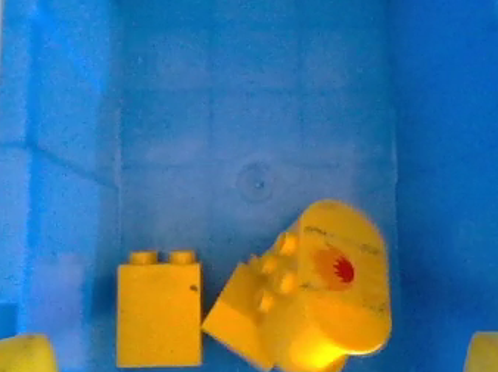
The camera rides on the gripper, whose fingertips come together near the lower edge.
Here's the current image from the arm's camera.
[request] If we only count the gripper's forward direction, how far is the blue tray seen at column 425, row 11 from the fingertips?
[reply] 16 centimeters.
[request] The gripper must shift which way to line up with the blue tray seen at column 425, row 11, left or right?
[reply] Right.
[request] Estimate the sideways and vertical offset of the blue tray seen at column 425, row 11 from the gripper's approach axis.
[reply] Right: 7 centimeters; up: 2 centimeters.
